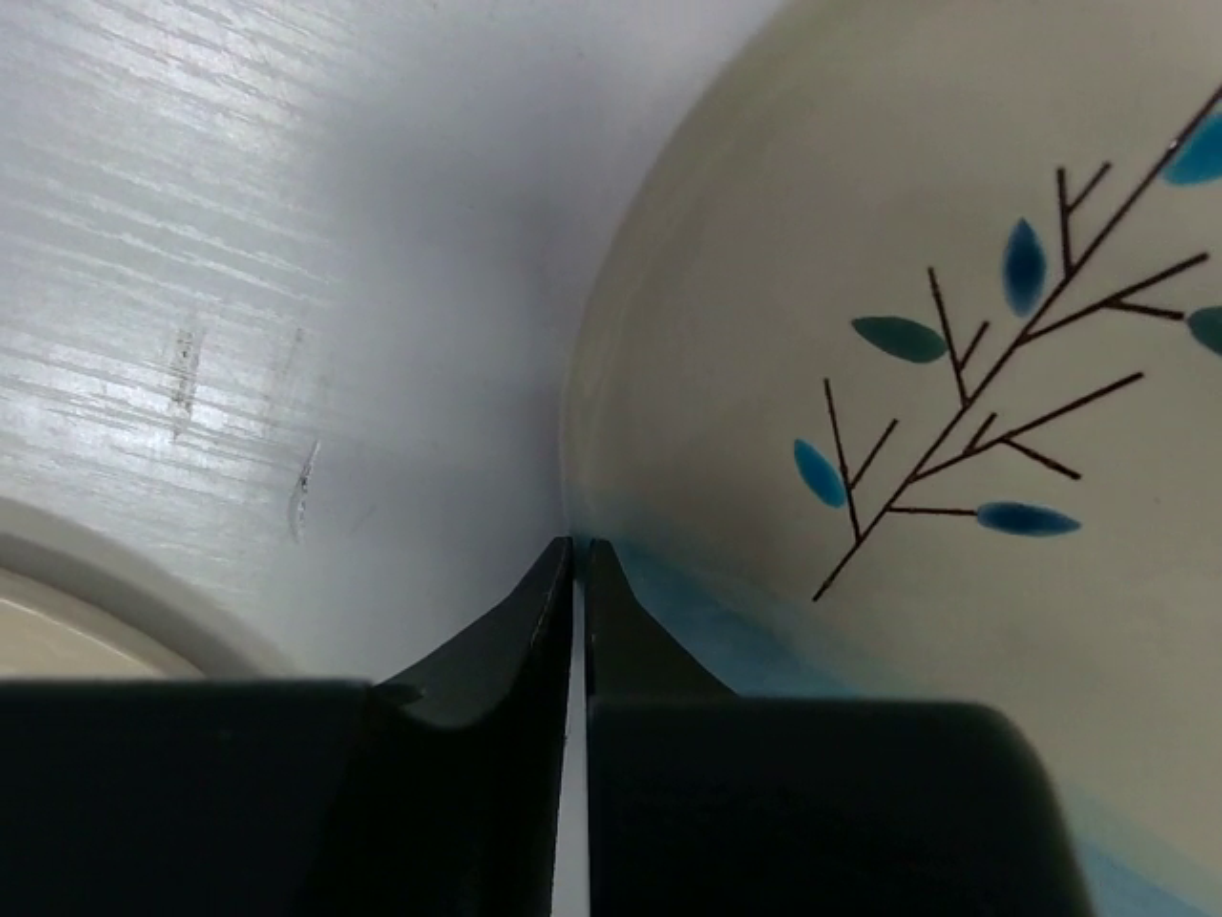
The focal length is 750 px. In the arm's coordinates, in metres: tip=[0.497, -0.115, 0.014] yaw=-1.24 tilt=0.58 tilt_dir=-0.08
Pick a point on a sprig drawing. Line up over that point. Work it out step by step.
Sprig drawing: pixel (969, 402)
Going straight down, the gripper lands at: (569, 534)
Gap right in the picture ≈ 0.080 m
Gap up in the picture ≈ 0.029 m
Picture right, in the arm's axes = (cos(yaw), sin(yaw)) = (cos(-1.24), sin(-1.24)) = (0.325, -0.946)
Picture up, in the arm's axes = (-sin(yaw), cos(yaw)) = (0.946, 0.325)
Move = gap right · picture right + gap up · picture up = 0.080 · (0.325, -0.946) + 0.029 · (0.946, 0.325) = (0.053, -0.066) m
Goal = tip + move = (0.497, -0.115) + (0.053, -0.066) = (0.550, -0.181) m
Distance to move = √(0.053² + (-0.066)²) = 0.085 m
Lined up before the move (within 0.02 m)? 0.085 ≥ 0.02, so no
